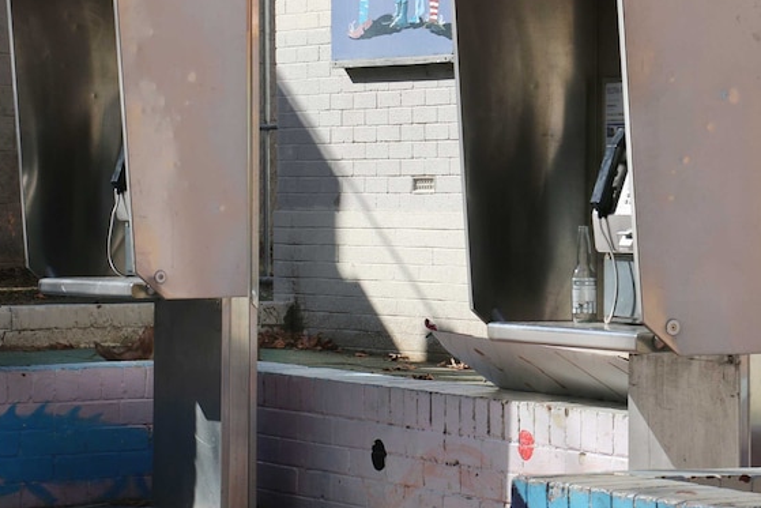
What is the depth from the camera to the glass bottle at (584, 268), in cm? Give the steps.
Opposite edges: (584, 225), (584, 322)
Physical size parallel to the image plane ≈ 31.2 cm
Size in pixels = 322 − 225 = 97 px
Focal length ≈ 3000 px
Depth = focal length × physical size ÷ size in pixels = 3000 × 31.2 ÷ 97 = 964.9 cm
